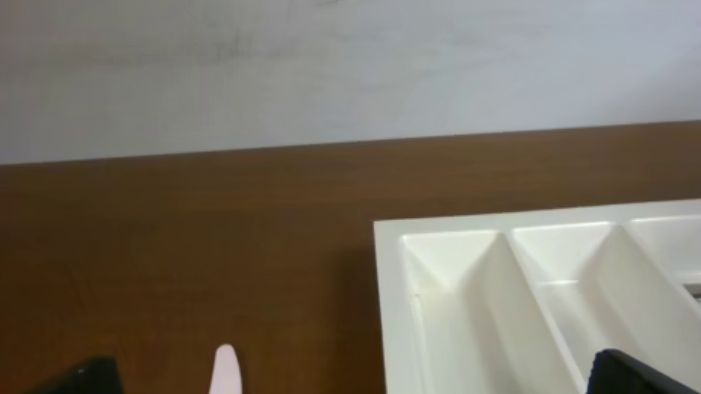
What's farther from the viewpoint: the spot at pixel [230, 53] or the spot at pixel [691, 173]?
(1) the spot at pixel [230, 53] (2) the spot at pixel [691, 173]
1
What's farther from the viewpoint: the spot at pixel [348, 347] or the spot at pixel [401, 179]?
(1) the spot at pixel [348, 347] (2) the spot at pixel [401, 179]
2
What's farther from the viewpoint: the spot at pixel [592, 191] or the spot at pixel [365, 305]?
(1) the spot at pixel [365, 305] (2) the spot at pixel [592, 191]
2
what is distance between the spot at pixel [592, 191] and the spot at pixel [365, 305]
(1) 265 millimetres (2) 446 millimetres
1
